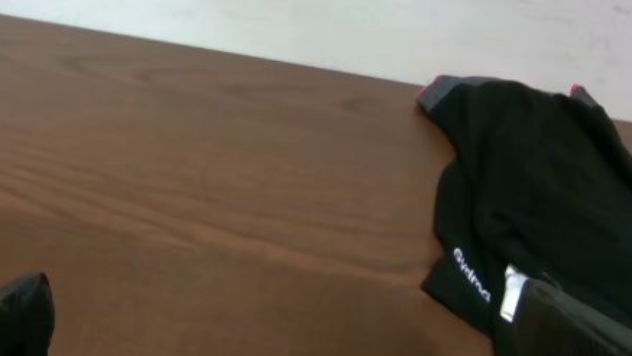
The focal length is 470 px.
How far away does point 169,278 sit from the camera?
0.988 feet

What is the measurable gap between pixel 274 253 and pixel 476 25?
387mm

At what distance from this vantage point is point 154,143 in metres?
0.419

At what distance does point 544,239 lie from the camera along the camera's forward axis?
0.345 metres

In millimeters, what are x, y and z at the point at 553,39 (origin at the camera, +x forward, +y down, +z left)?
(554, -162, -276)

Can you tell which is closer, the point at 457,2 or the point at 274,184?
the point at 274,184

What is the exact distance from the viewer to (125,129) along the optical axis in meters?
0.429

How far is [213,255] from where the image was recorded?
32.3cm

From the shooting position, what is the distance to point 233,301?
296 millimetres

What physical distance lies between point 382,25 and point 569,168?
266 mm

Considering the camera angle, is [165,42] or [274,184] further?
[165,42]

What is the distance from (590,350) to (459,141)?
40.6 cm

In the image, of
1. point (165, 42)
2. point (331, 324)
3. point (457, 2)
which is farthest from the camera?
point (165, 42)

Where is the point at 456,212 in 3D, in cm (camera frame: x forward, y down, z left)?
(38.4, 2.6, -11.1)

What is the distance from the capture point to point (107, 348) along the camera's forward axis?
0.842 feet

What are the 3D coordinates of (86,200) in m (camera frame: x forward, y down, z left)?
(0.346, 0.017, 0.174)

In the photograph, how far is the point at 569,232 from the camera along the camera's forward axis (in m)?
0.355

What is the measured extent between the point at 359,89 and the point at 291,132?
14.2 centimetres

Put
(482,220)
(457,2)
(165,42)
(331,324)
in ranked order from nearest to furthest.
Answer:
(331,324) → (482,220) → (457,2) → (165,42)

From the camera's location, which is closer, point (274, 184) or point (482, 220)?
point (482, 220)

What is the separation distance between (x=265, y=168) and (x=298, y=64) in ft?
0.786

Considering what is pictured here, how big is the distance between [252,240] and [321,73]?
1.039ft

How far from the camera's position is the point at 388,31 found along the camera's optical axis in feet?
1.862
